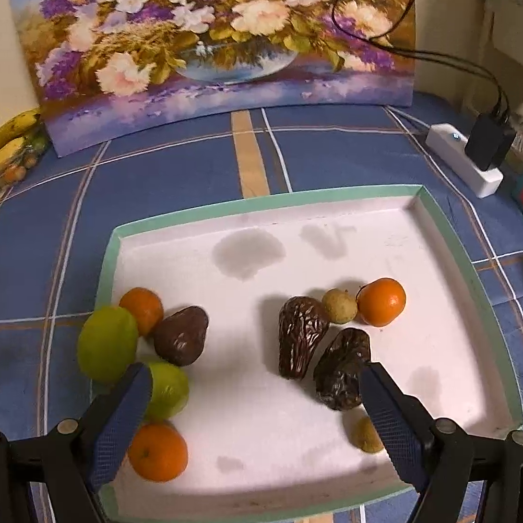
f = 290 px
Operator: Which direction, right or left, is a sideways-moving arm going if it passes over the orange @ x=158, y=453 before the dark wrinkled fruit @ x=304, y=321?
Robot: right
Operator: In image coordinates where y increases downward, which object has the bigger y value: the dark wrinkled fruit @ x=304, y=321 or the orange @ x=158, y=453?
Robot: the orange
Operator: If a hook dragged the flower painting horizontally until it lined up with the picture's centre, would it move left or right?
Robot: right
Operator: To touch the flower painting and then the dark wrinkled fruit @ x=304, y=321, should the gripper travel to the right or left?
Robot: right
